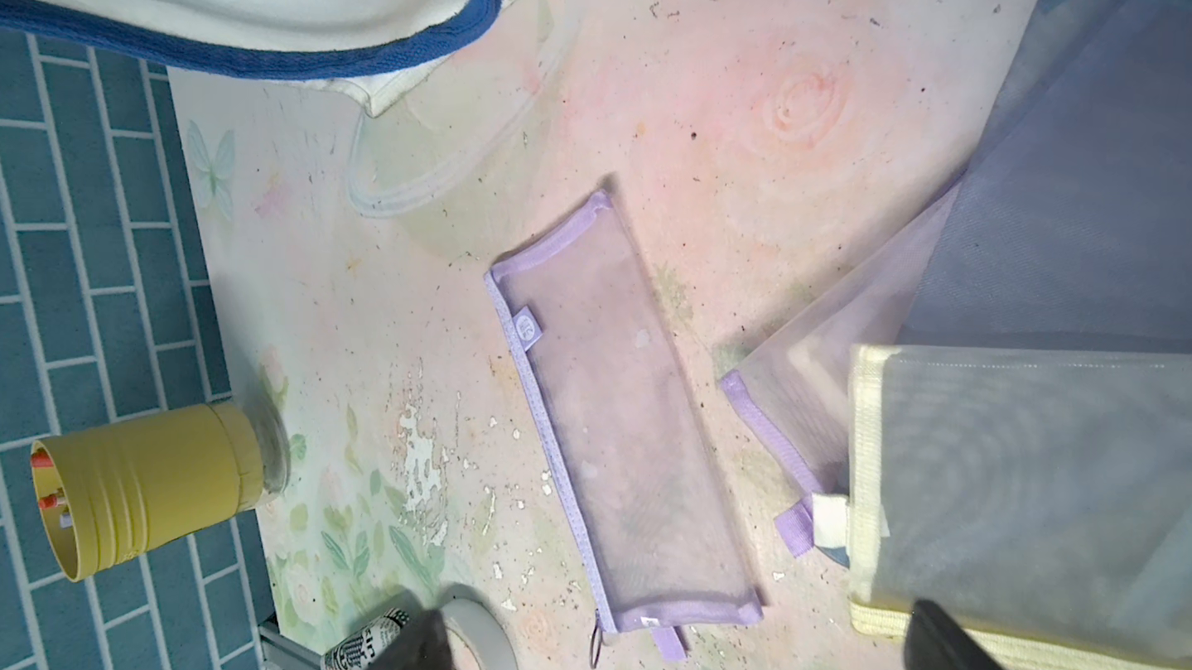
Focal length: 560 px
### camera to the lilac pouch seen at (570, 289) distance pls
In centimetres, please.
33.9 cm, roughly.

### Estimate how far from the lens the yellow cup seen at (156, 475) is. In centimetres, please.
The depth is 48.0 cm.

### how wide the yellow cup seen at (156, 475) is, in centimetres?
10.6 cm, roughly.

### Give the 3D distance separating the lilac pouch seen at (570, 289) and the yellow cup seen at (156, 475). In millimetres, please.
Around 431 mm.

